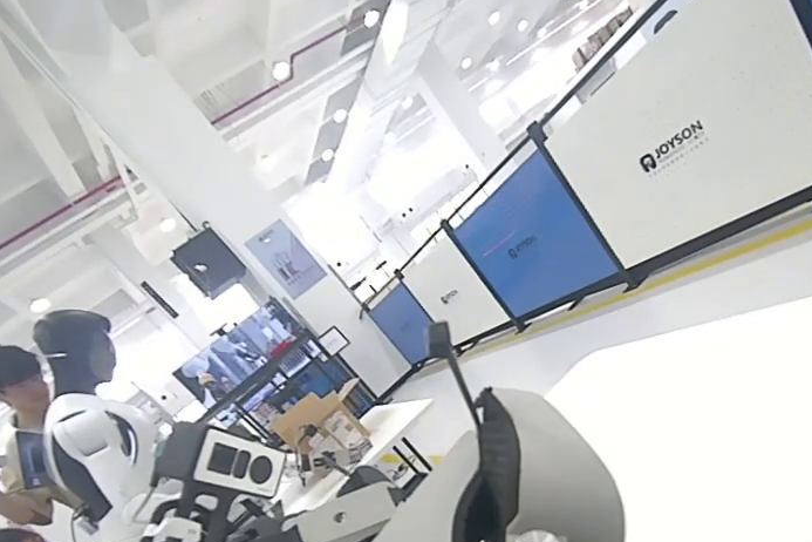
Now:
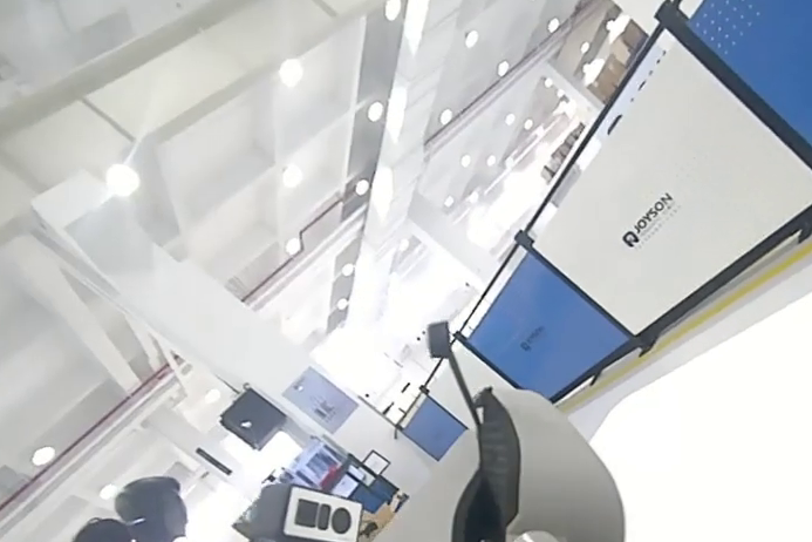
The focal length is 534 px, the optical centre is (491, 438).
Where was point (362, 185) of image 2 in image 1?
[372, 16]
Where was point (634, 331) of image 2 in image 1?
[626, 265]
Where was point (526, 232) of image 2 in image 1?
[541, 125]
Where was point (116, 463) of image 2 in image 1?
[51, 276]
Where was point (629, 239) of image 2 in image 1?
[647, 163]
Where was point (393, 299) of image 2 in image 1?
[384, 163]
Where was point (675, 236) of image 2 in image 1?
[694, 171]
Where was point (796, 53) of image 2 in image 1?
out of view
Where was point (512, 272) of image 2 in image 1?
[517, 167]
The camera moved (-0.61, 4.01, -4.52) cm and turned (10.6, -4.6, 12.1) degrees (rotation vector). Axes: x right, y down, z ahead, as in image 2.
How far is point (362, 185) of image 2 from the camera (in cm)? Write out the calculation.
In image 1: (372, 16)
Lens distortion: small
Without the rotation = (372, 16) rotated by (-10.6, 4.6, -12.1) degrees = (362, 187)
Shift in y = 187 - 185 = 2 px, too small to triangulate
Depth by eye ≈ 734.1 cm
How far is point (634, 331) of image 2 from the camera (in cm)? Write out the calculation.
In image 1: (626, 265)
Lens distortion: small
Without the rotation = (626, 265) rotated by (-10.6, 4.6, -12.1) degrees = (637, 338)
Shift in y = 338 - 331 = 7 px, too small to triangulate
Depth by eye ≈ 302.8 cm
